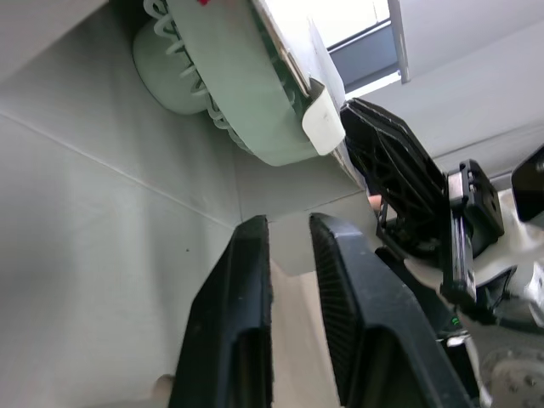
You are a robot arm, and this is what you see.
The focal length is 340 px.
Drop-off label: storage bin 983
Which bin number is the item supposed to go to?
Bin 983
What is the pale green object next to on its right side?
It is next to the black gripper of another robot arm.
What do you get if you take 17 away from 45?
Taking 17 away from 45 leaves 28.
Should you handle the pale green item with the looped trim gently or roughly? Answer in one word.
Gently
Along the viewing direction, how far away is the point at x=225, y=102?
128 millimetres
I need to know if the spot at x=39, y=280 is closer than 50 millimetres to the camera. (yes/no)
no
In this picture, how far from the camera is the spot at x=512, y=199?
181 millimetres
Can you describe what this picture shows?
A wrist camera view shows two dark gripper fingers in front, a pale green object with looped trim at the top, and another black and white robot arm at the right, all against pale surfaces.
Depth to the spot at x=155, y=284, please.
127 millimetres
